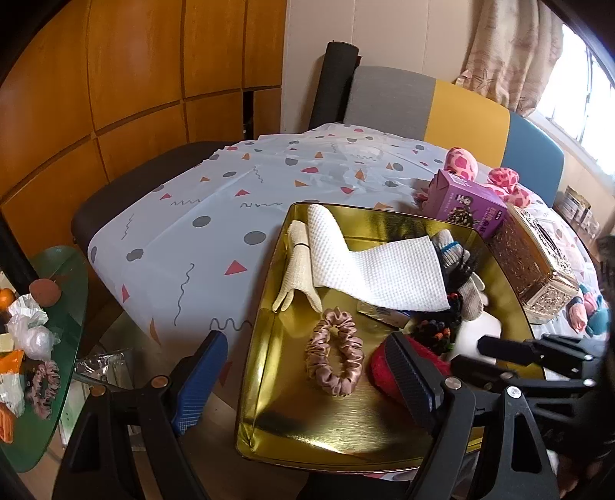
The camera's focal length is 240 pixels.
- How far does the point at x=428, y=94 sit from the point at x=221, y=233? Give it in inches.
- 40.8 in
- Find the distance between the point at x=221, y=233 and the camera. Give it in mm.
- 324 mm
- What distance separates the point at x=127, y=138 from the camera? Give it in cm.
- 51.5 cm
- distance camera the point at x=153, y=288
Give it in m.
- 0.247 m
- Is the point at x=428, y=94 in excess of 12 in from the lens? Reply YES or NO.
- YES
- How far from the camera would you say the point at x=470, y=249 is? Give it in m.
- 0.292 m
